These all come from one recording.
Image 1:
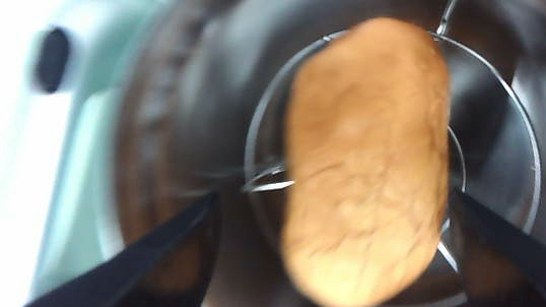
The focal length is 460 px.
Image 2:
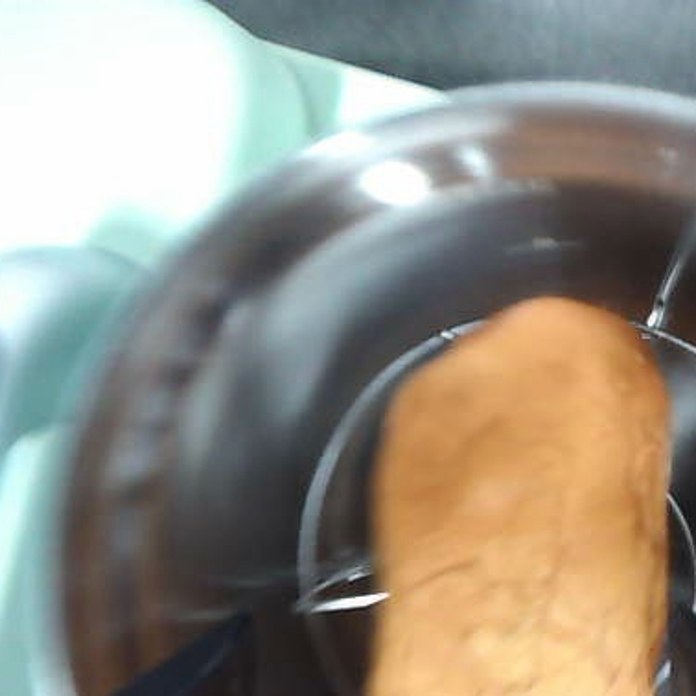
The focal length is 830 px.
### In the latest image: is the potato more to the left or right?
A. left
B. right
B

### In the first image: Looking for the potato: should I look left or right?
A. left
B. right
B

